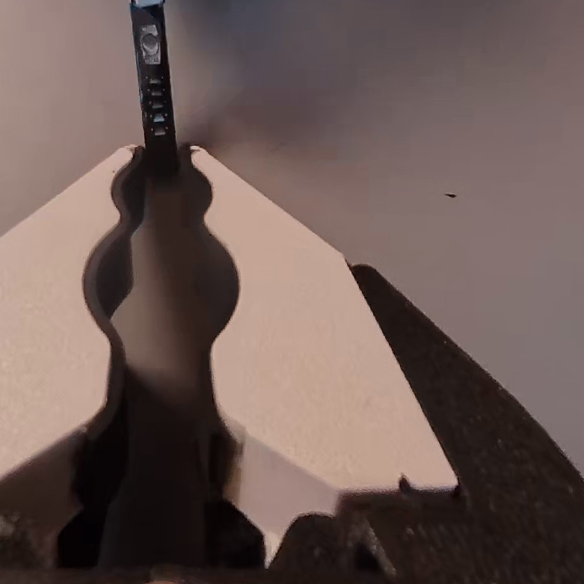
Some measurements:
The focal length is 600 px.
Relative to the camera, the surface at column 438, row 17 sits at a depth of 16.8 centimetres.
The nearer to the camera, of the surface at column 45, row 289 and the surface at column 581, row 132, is the surface at column 45, row 289.
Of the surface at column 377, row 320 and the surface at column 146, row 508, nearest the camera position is the surface at column 377, row 320.
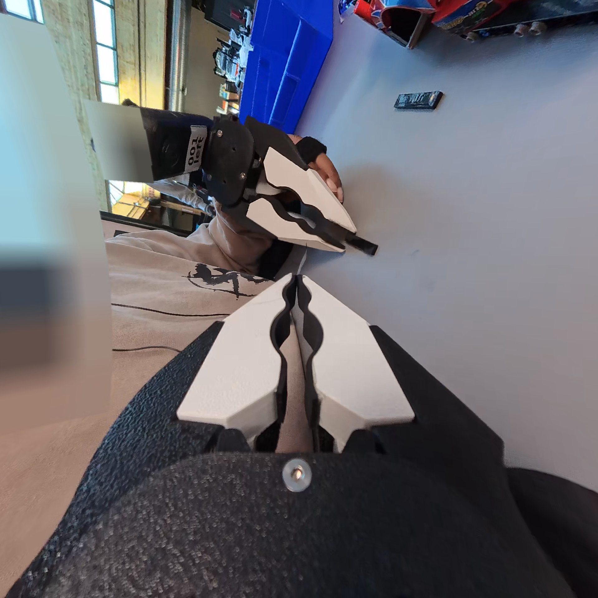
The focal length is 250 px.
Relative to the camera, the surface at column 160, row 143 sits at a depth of 17.4 centimetres.
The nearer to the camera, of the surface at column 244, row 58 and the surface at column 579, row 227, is the surface at column 579, row 227.
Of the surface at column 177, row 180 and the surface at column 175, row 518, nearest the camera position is the surface at column 175, row 518.
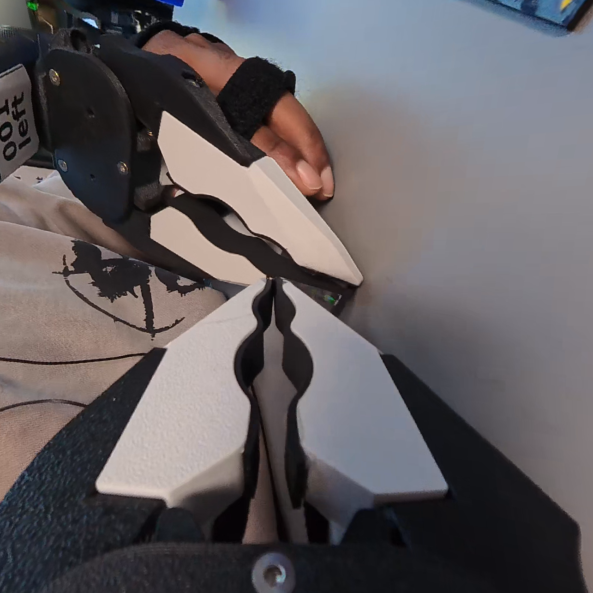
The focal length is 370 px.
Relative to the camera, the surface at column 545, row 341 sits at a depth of 9.9 centimetres.
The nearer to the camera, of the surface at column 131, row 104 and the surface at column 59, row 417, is the surface at column 131, row 104.
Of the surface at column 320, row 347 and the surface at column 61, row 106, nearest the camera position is the surface at column 320, row 347.
